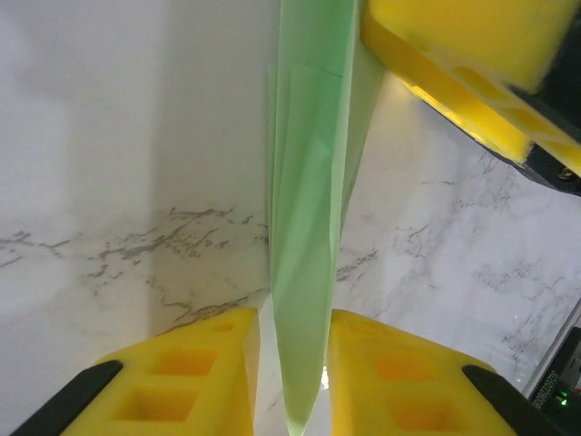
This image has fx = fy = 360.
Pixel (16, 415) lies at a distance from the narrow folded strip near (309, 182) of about 7.8cm.
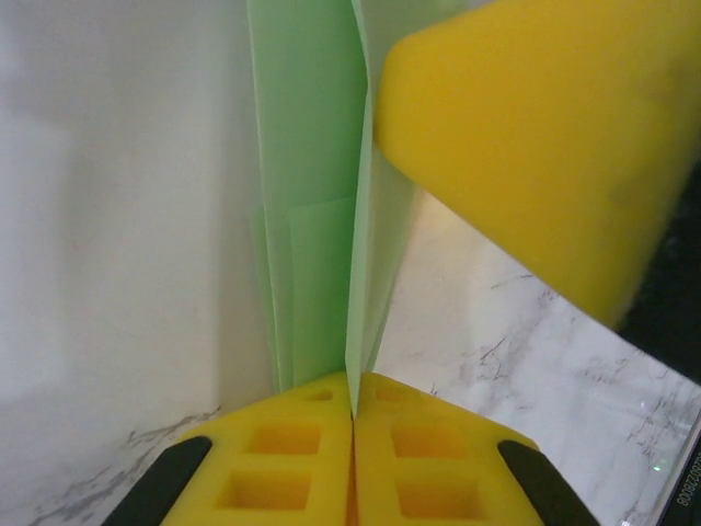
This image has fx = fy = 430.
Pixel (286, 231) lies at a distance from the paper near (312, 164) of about 1.3cm.
